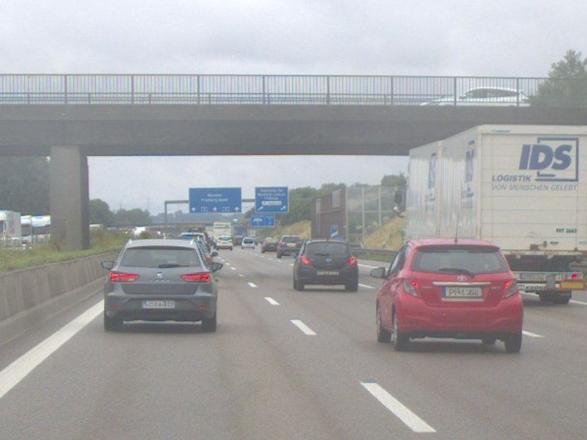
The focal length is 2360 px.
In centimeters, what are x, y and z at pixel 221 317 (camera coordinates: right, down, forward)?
(-104, 139, 3390)

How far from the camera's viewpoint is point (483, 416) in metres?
20.6

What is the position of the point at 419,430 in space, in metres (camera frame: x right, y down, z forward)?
(1.02, 1.68, 18.94)

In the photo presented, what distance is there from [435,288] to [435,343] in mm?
688

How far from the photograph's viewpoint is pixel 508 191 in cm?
5105

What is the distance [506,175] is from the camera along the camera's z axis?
167 ft

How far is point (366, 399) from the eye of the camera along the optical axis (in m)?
22.6

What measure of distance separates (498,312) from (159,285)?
646cm

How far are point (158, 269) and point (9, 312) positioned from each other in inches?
176

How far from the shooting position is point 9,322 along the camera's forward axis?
29678 millimetres

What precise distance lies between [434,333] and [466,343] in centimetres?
89

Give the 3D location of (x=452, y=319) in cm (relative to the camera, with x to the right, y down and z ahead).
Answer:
(196, 122, 2927)

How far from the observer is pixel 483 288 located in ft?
96.1

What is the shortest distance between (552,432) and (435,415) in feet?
5.95

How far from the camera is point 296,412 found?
2095cm

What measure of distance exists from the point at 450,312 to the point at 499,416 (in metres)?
8.71

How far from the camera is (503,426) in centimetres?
1964

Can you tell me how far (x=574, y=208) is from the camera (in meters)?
51.1
